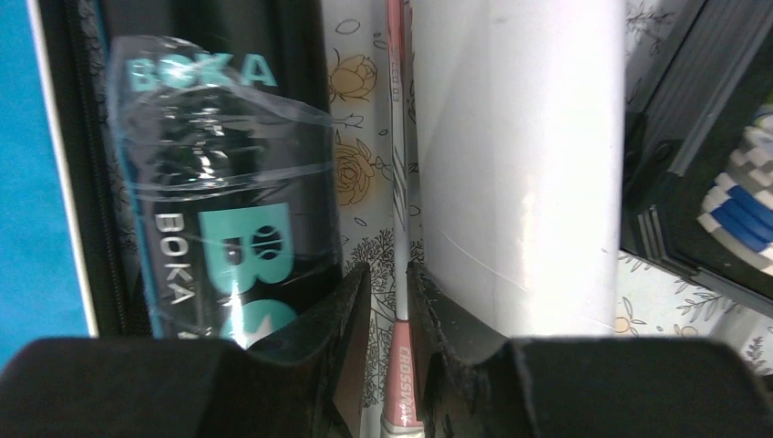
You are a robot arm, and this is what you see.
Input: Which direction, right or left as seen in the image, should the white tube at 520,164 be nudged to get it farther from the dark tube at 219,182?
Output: Right.
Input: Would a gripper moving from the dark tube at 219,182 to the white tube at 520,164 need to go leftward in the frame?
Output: No.
